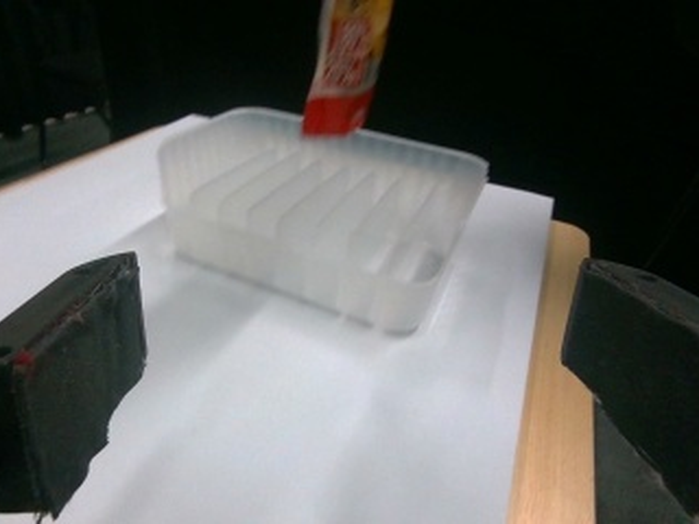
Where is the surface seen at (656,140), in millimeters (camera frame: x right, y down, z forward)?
(561, -223, 915)

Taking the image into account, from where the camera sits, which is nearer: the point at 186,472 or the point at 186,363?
the point at 186,472

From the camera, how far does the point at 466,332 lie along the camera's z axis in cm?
34.9

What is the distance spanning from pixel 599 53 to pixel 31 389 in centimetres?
100.3

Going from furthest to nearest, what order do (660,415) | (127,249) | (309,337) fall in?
(127,249), (309,337), (660,415)

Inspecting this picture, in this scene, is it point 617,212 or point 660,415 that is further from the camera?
point 617,212

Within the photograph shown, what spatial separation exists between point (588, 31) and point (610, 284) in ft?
3.091

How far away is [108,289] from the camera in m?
0.077

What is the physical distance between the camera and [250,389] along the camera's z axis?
0.282 m

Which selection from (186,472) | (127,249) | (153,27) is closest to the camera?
(186,472)

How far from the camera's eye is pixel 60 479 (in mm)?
65

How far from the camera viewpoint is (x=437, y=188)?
1.327ft

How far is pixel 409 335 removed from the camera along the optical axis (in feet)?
1.116

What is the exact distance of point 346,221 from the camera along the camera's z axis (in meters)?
0.354

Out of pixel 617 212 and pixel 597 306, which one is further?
pixel 617 212

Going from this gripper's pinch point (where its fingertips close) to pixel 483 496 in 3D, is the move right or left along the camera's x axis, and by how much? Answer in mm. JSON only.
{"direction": "right", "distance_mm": 68}

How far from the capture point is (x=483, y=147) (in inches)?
39.04

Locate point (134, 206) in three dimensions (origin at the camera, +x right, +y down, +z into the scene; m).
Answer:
(-0.208, -0.054, 0.441)

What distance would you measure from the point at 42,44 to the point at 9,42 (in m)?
0.137

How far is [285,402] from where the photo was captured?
0.277 meters

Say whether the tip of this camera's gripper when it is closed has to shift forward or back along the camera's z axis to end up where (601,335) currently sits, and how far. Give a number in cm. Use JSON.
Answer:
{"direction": "back", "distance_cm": 3.9}

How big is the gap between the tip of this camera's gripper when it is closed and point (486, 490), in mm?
187

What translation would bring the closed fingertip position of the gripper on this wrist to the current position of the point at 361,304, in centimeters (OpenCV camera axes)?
(0.8, 2.2, 21.6)

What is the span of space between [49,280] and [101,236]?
6.6 cm

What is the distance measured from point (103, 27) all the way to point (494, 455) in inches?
60.89

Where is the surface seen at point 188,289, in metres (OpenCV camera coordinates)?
(-0.122, 0.021, 0.350)

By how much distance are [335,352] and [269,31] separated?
3.606 feet
